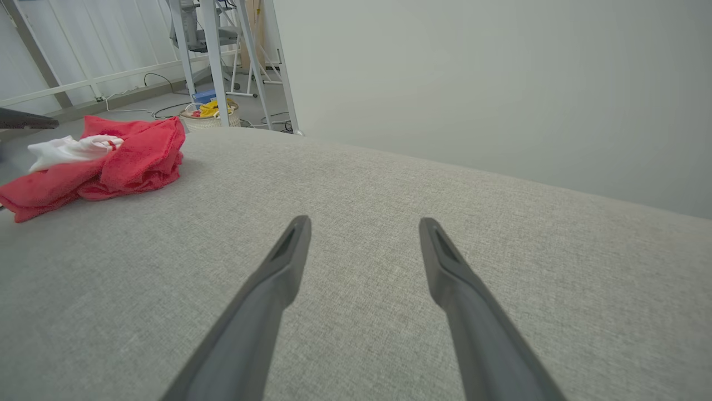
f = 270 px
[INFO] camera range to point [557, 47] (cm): 37.2
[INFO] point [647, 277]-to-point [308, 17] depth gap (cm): 41.3
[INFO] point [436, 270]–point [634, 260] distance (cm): 19.4
